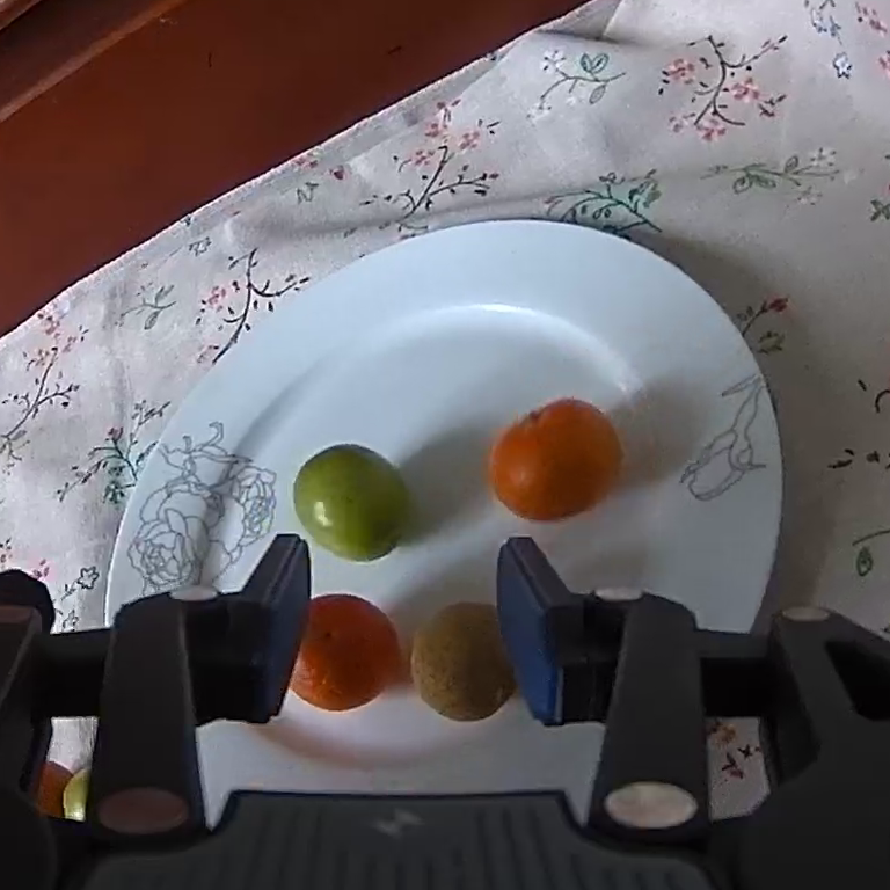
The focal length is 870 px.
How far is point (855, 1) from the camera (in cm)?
22.1
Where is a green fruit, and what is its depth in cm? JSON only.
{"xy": [351, 503], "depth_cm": 22.3}
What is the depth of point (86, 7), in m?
0.300
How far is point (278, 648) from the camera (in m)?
0.107
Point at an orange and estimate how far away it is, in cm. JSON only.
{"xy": [557, 456], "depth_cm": 20.3}
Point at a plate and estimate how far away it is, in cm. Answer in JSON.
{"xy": [442, 335], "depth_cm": 27.6}
